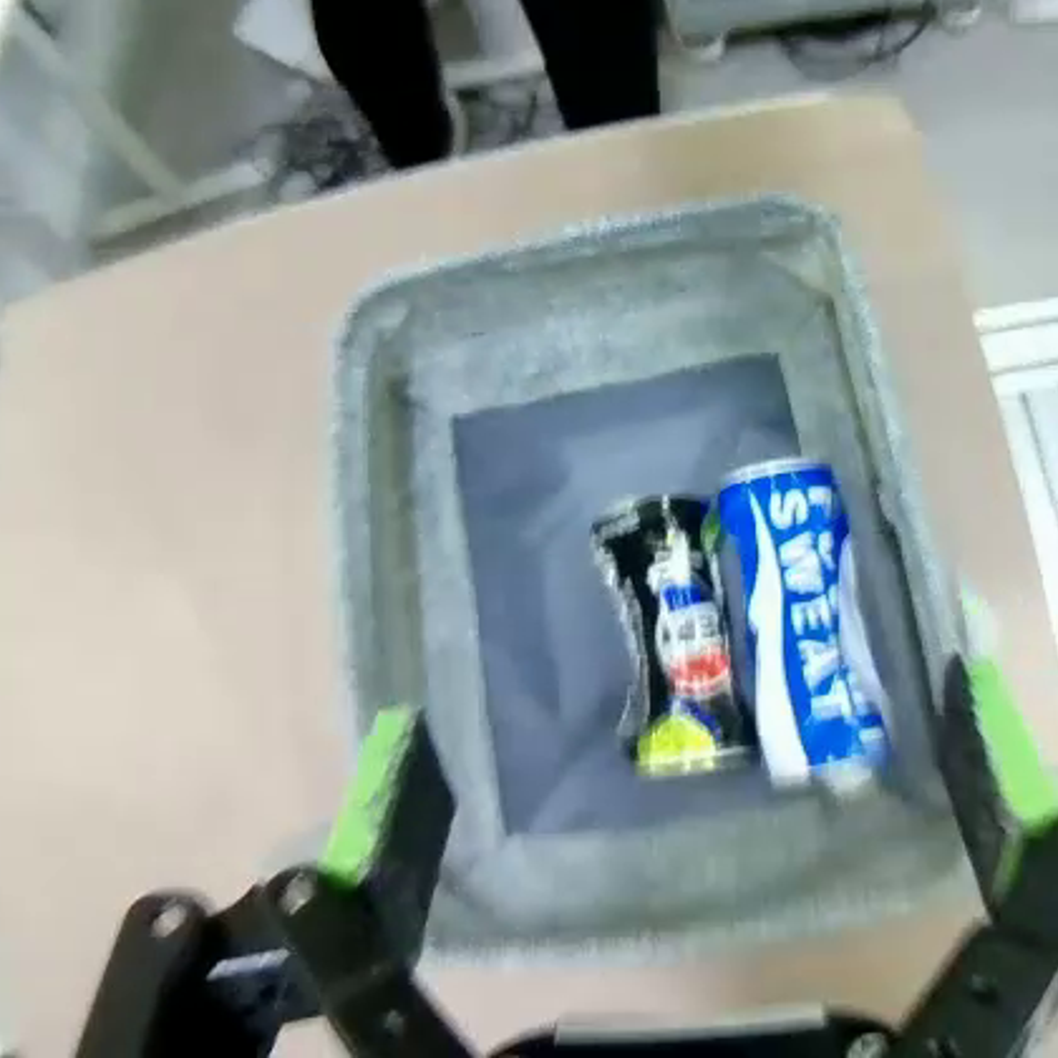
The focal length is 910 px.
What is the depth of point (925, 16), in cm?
155.0
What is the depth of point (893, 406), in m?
0.327
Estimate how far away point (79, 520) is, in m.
0.462
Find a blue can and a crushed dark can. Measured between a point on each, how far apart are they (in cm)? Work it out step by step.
Blue can: pixel (782, 517), depth ≈ 35.7 cm
Crushed dark can: pixel (681, 724), depth ≈ 33.5 cm
Offset across the image ≈ 8.7 cm
Depth offset = 35.7 - 33.5 = 2.2 cm
Distance = √(offset across the image² + depth offset²) = √(8.7² + 2.2²) = 9.0 cm
